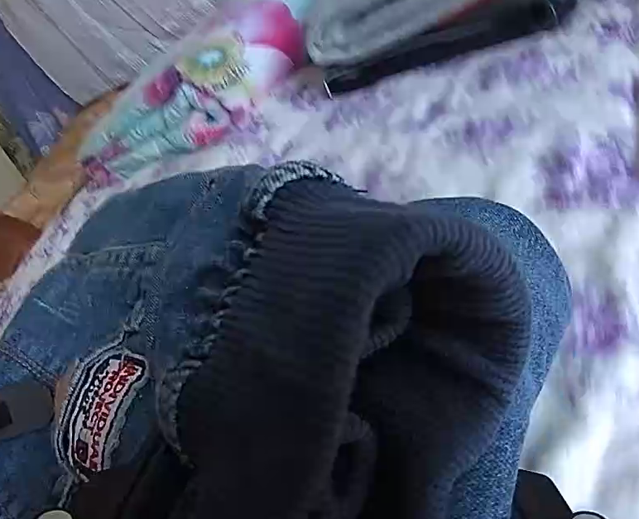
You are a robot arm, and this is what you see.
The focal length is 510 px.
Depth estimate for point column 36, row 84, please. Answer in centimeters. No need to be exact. 138
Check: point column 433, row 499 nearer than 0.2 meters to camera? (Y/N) Y
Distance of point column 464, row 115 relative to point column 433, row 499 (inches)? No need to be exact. 12
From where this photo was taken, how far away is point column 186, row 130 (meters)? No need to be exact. 0.61
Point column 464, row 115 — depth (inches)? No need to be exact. 13
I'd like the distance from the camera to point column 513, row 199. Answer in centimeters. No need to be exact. 25
